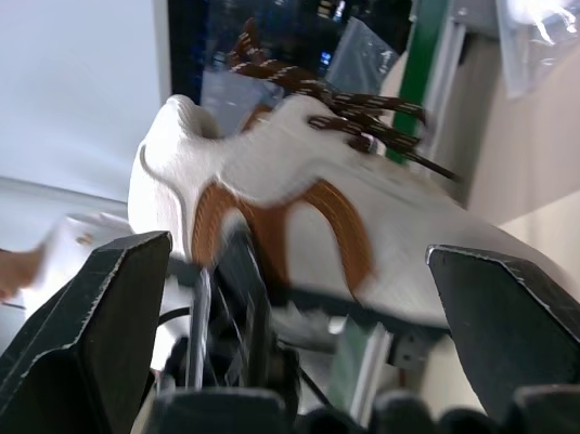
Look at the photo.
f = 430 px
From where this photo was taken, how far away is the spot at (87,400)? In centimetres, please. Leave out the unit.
6.0
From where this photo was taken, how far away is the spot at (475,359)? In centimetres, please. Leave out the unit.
8.6
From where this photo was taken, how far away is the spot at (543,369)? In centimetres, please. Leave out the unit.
6.7
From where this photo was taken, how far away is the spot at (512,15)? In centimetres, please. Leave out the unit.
36.2
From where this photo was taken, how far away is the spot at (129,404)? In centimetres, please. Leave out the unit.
7.1
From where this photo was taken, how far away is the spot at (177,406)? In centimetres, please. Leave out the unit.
4.9
